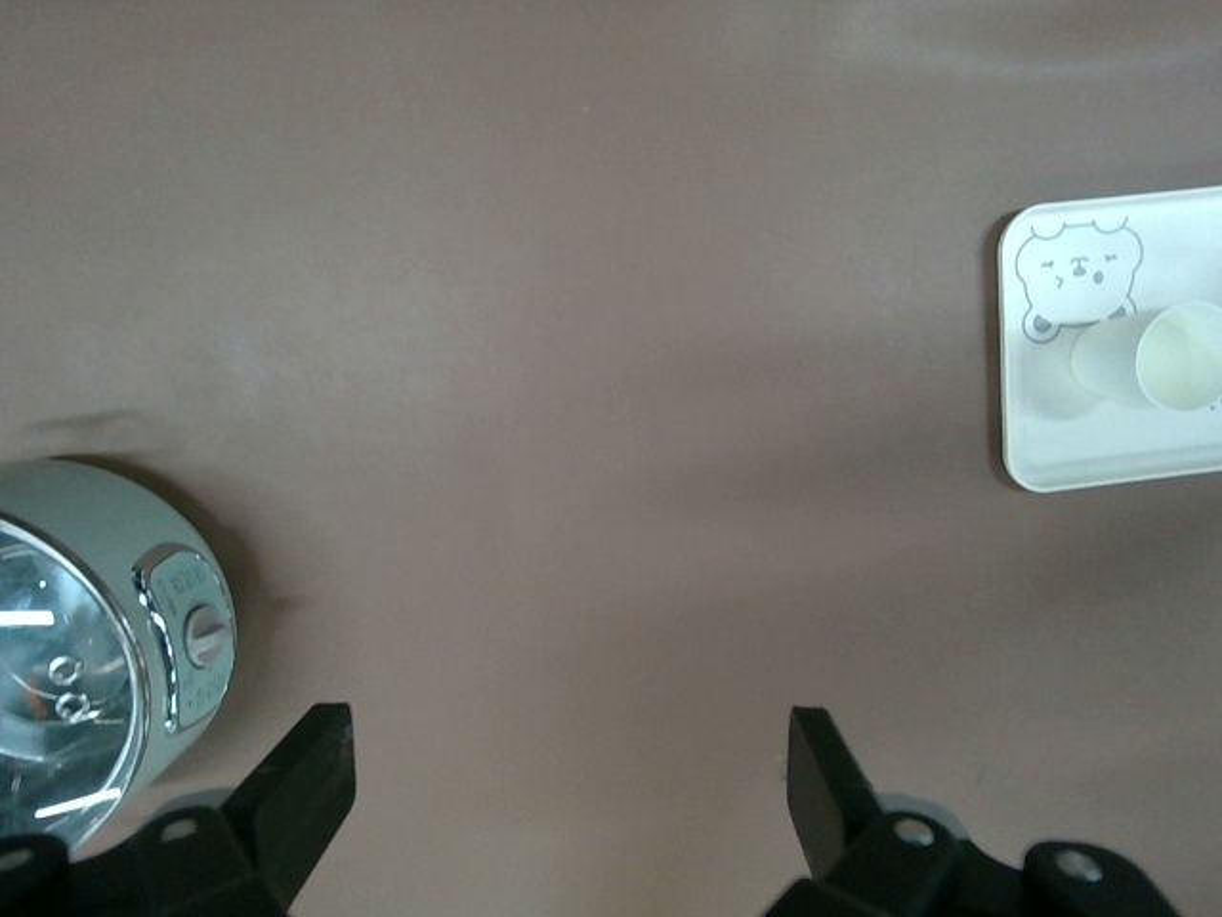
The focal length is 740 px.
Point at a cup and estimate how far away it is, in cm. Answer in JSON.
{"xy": [1148, 358], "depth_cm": 50.9}
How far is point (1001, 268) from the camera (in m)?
0.562
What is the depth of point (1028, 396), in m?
0.582
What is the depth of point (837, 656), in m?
0.606
